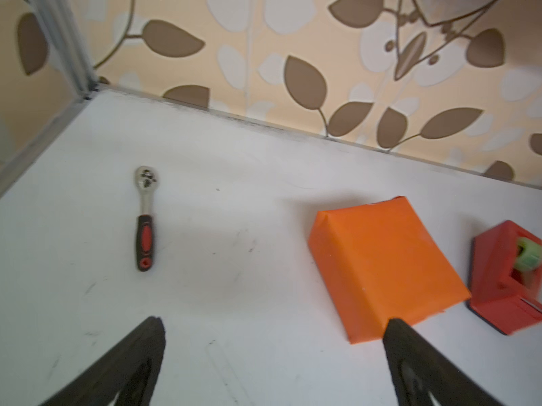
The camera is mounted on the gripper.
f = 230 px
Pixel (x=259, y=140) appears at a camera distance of 45.0 cm.
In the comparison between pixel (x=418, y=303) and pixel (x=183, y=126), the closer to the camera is pixel (x=418, y=303).
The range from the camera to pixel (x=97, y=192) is 31.6 cm.
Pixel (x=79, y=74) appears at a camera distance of 42.8 cm.
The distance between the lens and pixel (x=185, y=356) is 23.4 cm.
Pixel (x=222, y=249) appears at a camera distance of 30.6 cm.
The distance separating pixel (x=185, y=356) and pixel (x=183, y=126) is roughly 35.1 cm.
